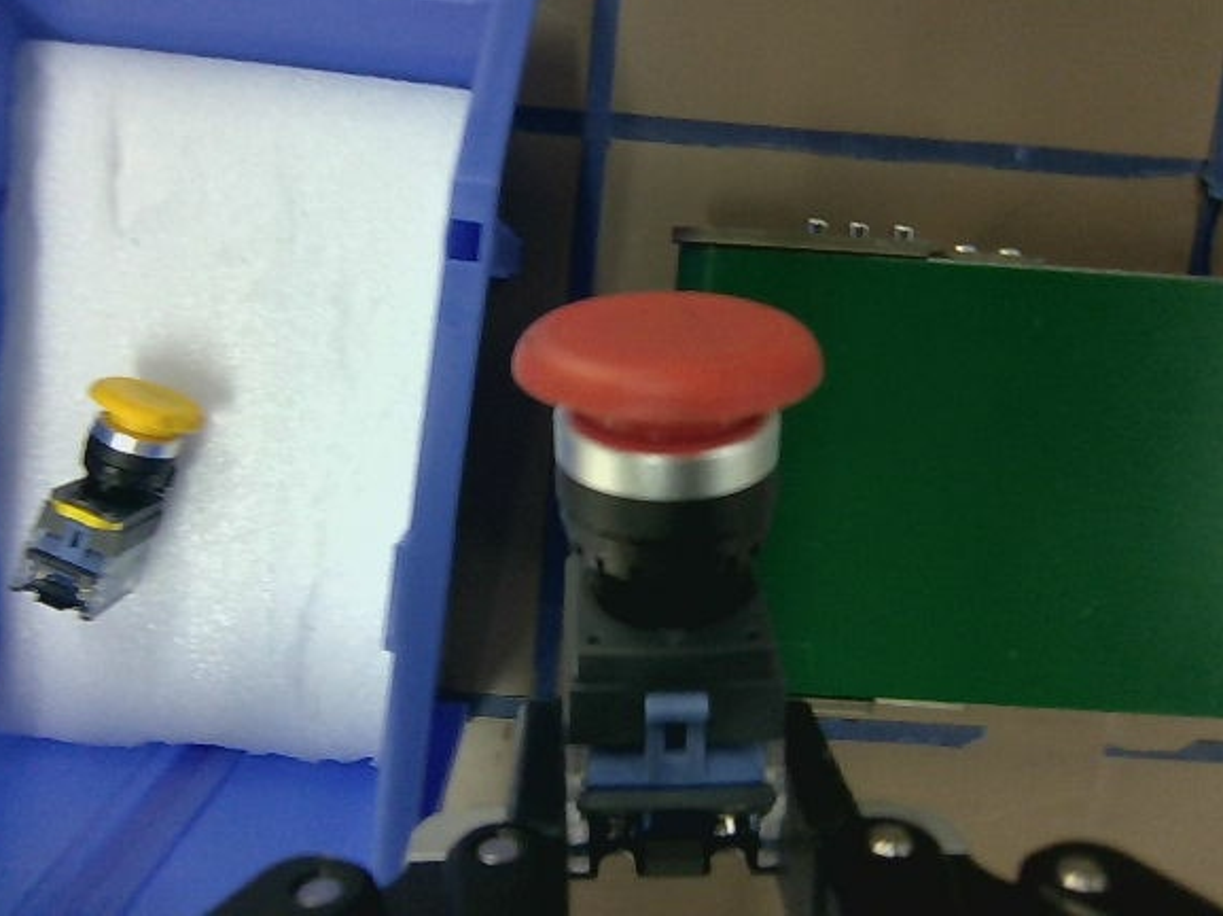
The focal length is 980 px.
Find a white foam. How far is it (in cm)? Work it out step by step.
Pixel: (225, 225)
Edge pixels: (170, 740), (245, 64)
Size in the image = √((245 - 170)² + (740 - 64)²) = 680 px
Actual size ≈ 25.3 cm
Depth = focal length · actual size / size in the image = 980 · 25.3 / 680 = 36.5 cm
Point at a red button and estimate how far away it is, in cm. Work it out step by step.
Pixel: (658, 370)
Edge pixels: (513, 372), (823, 372)
Size in the image = 823 - 513 = 310 px
Actual size ≈ 4.2 cm
Depth = focal length · actual size / size in the image = 980 · 4.2 / 310 = 13.3 cm
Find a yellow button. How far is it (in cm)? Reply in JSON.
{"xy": [153, 412], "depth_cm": 33.1}
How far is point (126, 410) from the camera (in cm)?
32.8
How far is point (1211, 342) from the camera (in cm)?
32.3
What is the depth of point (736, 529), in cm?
13.2
